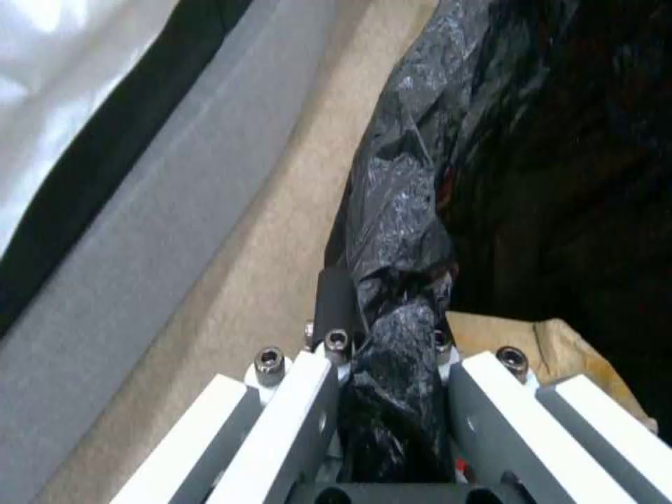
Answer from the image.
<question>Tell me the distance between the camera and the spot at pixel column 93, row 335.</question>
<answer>around 397 millimetres</answer>
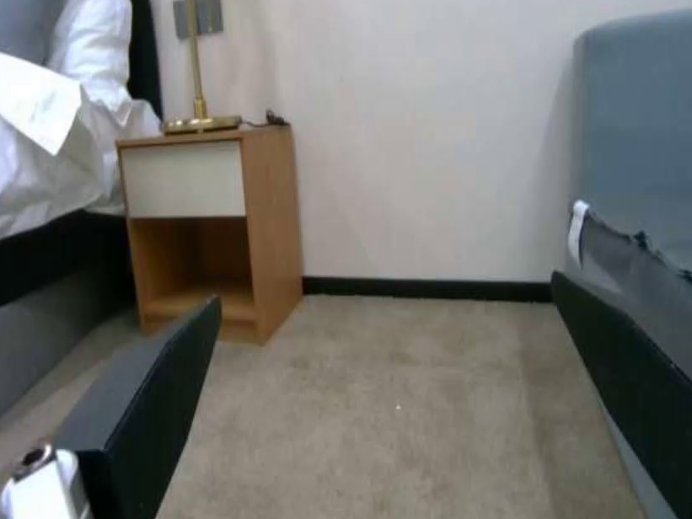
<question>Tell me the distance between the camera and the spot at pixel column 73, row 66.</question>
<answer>around 1210 millimetres</answer>
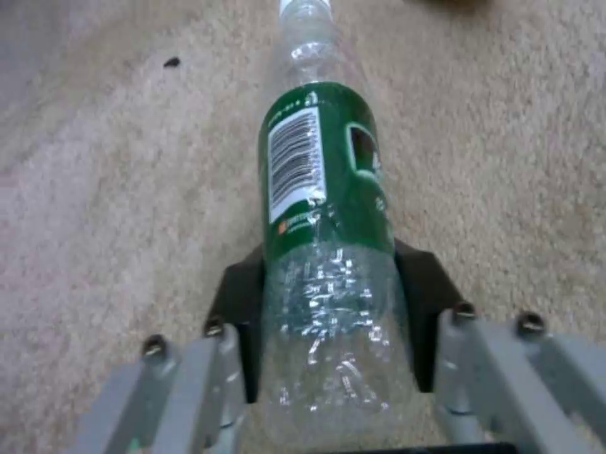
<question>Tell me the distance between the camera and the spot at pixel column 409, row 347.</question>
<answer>around 91 millimetres</answer>
